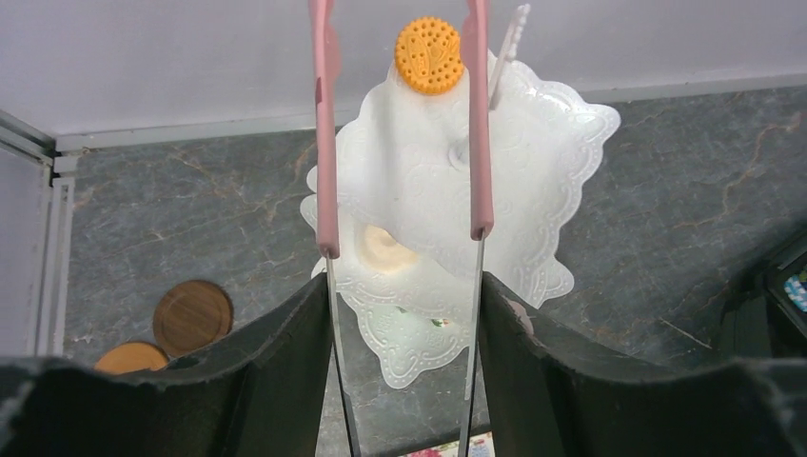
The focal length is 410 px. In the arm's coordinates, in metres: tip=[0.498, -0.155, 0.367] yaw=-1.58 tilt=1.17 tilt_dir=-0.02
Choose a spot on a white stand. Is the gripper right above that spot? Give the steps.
White stand: pixel (552, 143)
Where the gripper would land: (400, 330)
Gap right in the picture ≈ 0.094 m
Gap up in the picture ≈ 0.100 m
Picture right, in the arm's axes = (cos(yaw), sin(yaw)) = (cos(-1.58), sin(-1.58)) = (-0.009, -1.000)
Picture up, in the arm's axes = (-sin(yaw), cos(yaw)) = (1.000, -0.009)
Move = gap right × picture right + gap up × picture up = 0.094 × (-0.009, -1.000) + 0.100 × (1.000, -0.009) = (0.099, -0.095) m
New position = tip + move = (0.498, -0.155) + (0.099, -0.095) = (0.597, -0.250) m
Length of the move = √(0.099² + (-0.095)²) = 0.137 m
Lined up (within 0.02 m)? 0.137 ≥ 0.02, so no
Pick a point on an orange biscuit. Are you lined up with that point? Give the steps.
Orange biscuit: pixel (428, 56)
Where the gripper would land: (400, 330)
Gap right in the picture ≈ 0.018 m
Gap up in the picture ≈ 0.157 m
Picture right, in the arm's axes = (cos(yaw), sin(yaw)) = (cos(-1.58), sin(-1.58)) = (-0.009, -1.000)
Picture up, in the arm's axes = (-sin(yaw), cos(yaw)) = (1.000, -0.009)
Move = gap right × picture right + gap up × picture up = 0.018 × (-0.009, -1.000) + 0.157 × (1.000, -0.009) = (0.157, -0.019) m
New position = tip + move = (0.498, -0.155) + (0.157, -0.019) = (0.655, -0.174) m
Length of the move = √(0.157² + (-0.019)²) = 0.158 m
Lined up (within 0.02 m)? 0.158 ≥ 0.02, so no
